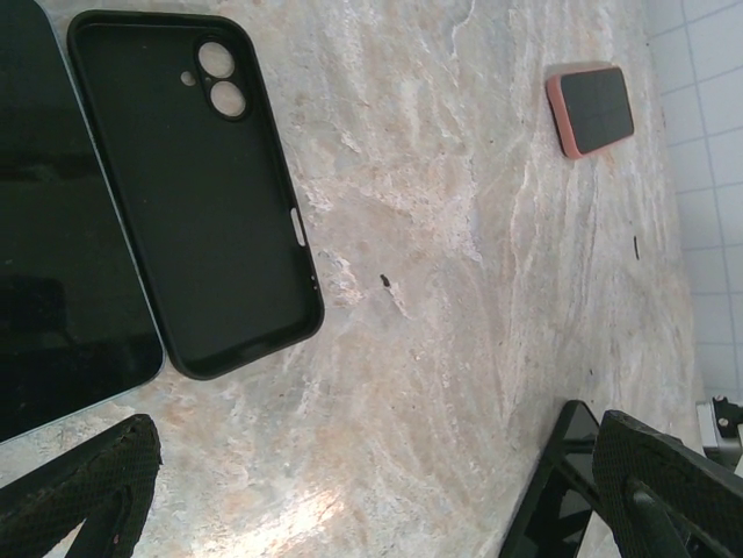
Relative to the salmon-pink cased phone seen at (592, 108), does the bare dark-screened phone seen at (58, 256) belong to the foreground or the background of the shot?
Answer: The foreground
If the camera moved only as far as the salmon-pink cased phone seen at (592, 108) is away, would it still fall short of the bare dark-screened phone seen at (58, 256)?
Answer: No
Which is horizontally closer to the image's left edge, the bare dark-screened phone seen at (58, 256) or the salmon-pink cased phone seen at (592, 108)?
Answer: The bare dark-screened phone
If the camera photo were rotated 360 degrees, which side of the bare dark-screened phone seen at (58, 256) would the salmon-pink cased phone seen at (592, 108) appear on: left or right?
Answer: Right
